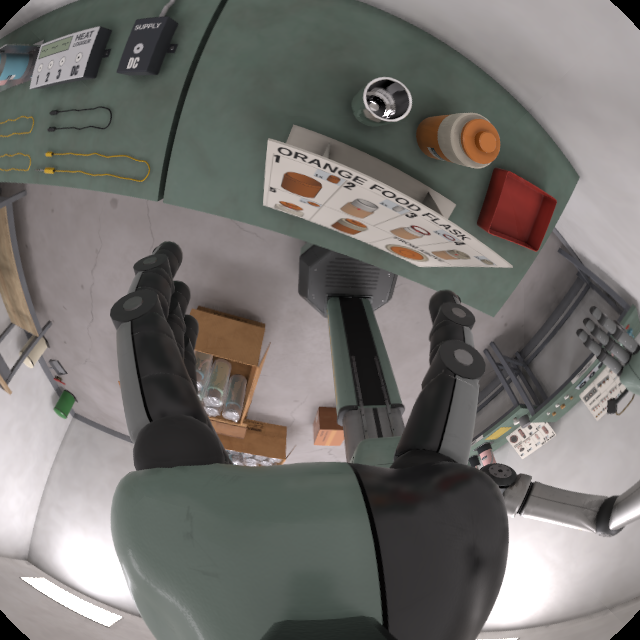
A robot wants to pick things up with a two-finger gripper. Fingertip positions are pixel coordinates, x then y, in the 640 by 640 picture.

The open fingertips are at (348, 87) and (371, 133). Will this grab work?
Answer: No

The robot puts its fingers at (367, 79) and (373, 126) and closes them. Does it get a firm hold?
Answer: Yes

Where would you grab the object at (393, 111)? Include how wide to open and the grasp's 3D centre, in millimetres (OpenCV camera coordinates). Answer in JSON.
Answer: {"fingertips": [[355, 92], [379, 126]], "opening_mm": 90, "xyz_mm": [98, -429, 403]}

